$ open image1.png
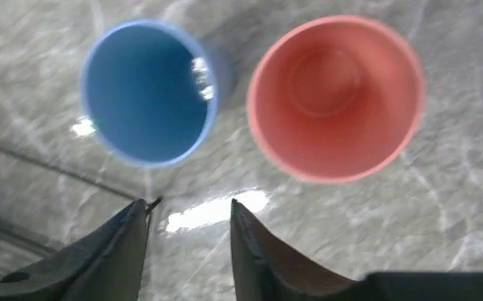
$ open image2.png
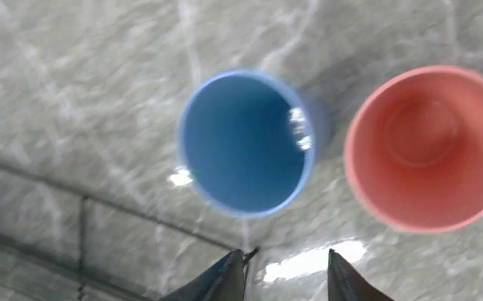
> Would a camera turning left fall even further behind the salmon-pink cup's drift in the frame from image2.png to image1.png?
no
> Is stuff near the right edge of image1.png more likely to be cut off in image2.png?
yes
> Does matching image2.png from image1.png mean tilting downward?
no
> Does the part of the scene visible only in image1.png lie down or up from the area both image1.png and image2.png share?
down
